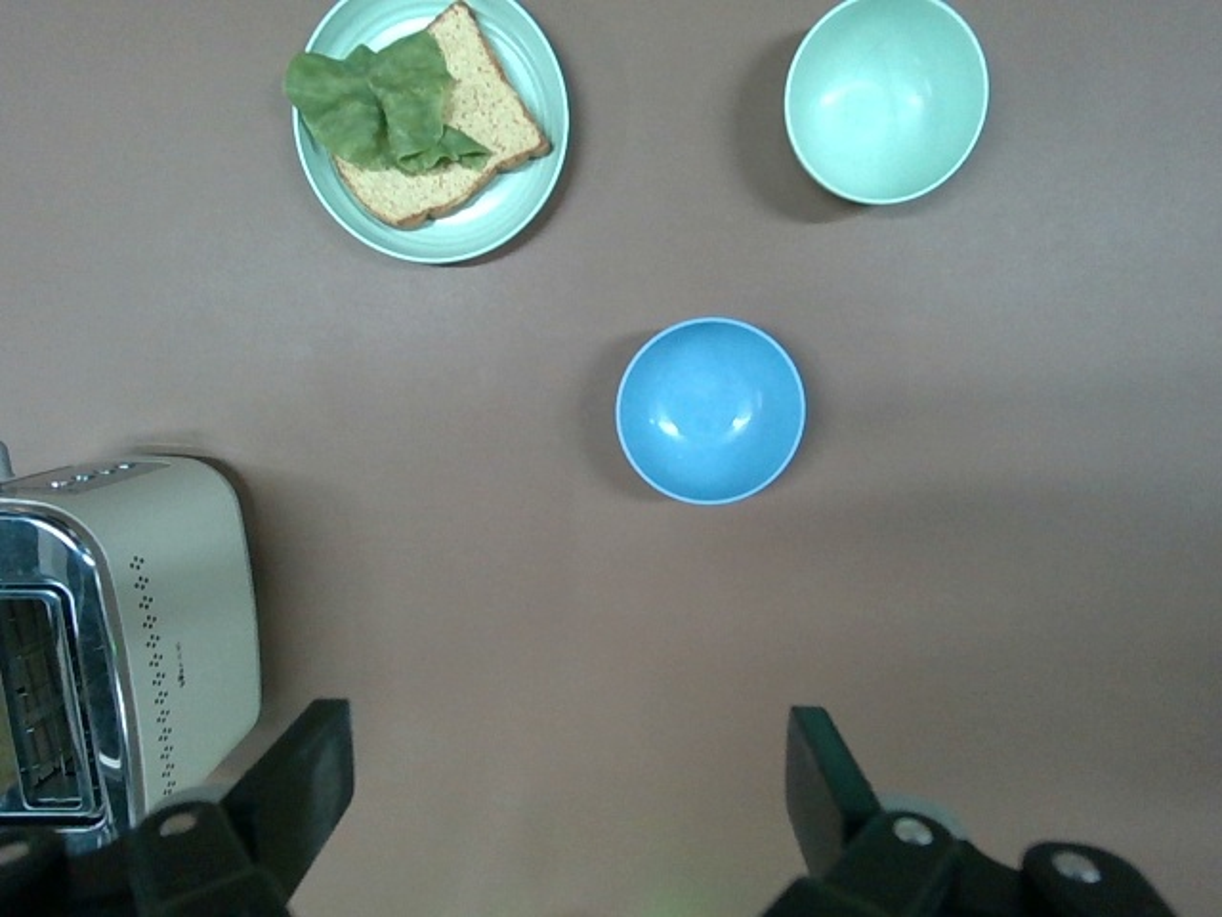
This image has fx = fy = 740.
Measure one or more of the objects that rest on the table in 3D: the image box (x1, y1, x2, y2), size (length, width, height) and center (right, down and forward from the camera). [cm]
- blue bowl: [617, 317, 806, 504], [13.5, 13.2, 4.5], [7.4, -3.7, 56.3] cm

